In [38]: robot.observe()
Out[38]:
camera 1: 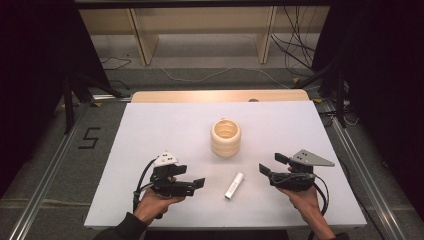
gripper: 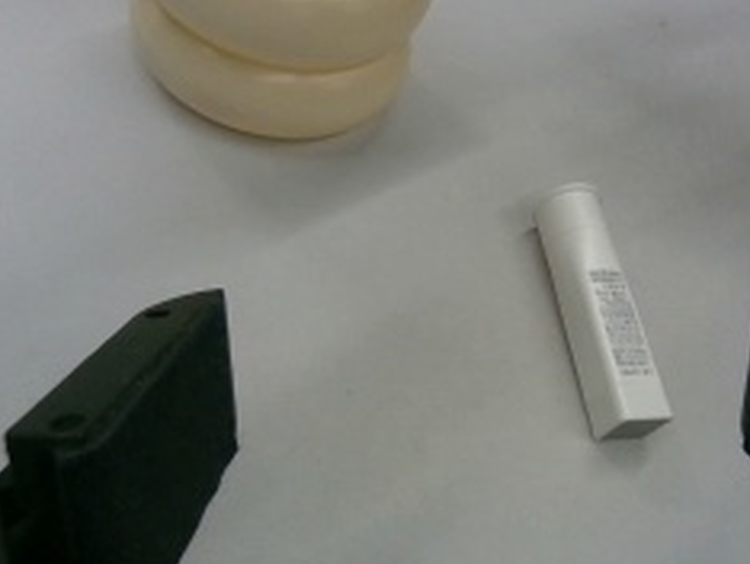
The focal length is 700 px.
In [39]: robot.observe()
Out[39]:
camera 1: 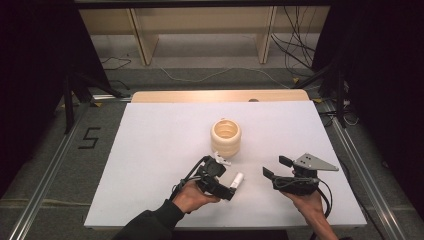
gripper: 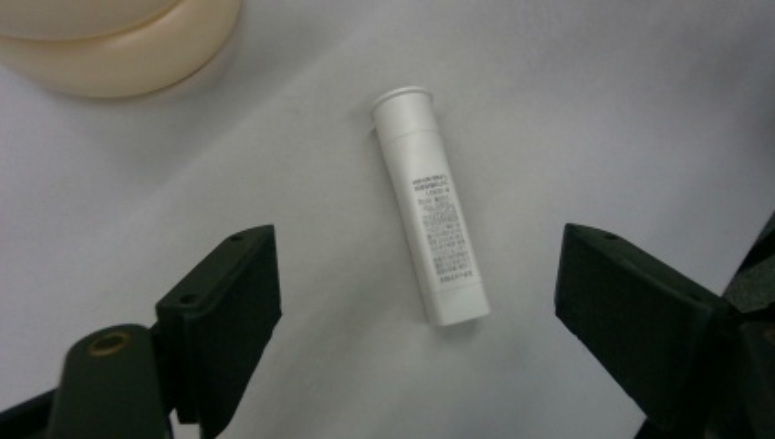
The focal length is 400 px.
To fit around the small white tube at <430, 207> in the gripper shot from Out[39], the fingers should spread 0.9 inches.
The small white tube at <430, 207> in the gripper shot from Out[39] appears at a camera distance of 5.7 inches.
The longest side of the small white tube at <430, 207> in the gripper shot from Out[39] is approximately 3.6 inches.
